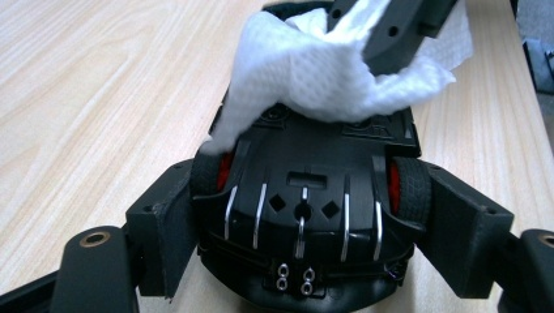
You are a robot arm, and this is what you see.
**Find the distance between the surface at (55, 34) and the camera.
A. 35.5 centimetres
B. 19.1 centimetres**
B. 19.1 centimetres

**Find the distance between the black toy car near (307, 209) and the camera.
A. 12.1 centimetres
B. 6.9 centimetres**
B. 6.9 centimetres

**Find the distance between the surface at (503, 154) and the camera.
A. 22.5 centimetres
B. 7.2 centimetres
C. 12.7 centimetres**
C. 12.7 centimetres

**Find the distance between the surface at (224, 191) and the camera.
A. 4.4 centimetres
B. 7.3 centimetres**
B. 7.3 centimetres

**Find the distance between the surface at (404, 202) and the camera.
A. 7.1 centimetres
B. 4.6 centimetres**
A. 7.1 centimetres

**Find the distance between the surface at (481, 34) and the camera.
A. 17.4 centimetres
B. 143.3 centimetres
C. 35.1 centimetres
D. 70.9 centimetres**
A. 17.4 centimetres

